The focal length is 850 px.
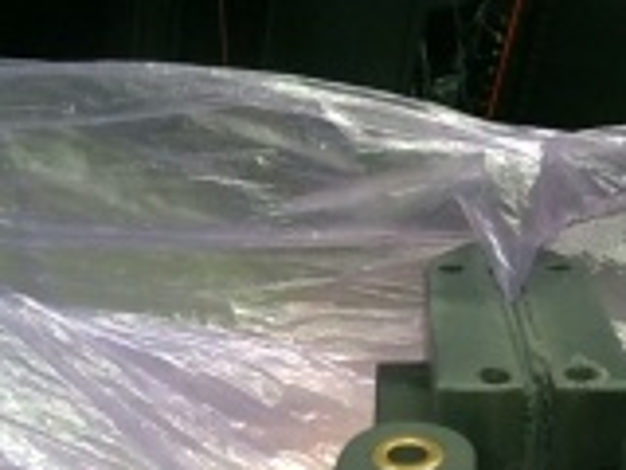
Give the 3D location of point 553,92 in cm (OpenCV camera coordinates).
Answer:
(55.1, -32.6, 189.1)

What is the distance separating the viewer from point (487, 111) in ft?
6.923

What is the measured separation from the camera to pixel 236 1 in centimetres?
163.2

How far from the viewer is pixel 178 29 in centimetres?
161.1

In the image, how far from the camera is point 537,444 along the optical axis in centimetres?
8.2

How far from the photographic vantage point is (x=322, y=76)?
66.31 inches

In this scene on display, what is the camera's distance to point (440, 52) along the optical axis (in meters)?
2.019

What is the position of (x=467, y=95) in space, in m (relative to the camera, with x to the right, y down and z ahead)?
(0.386, -0.343, 2.075)

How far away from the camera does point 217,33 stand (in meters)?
1.648

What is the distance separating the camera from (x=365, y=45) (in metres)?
1.628

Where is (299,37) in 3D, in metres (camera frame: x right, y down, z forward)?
(-0.020, -0.386, 1.685)

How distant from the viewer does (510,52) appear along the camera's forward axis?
2034 mm
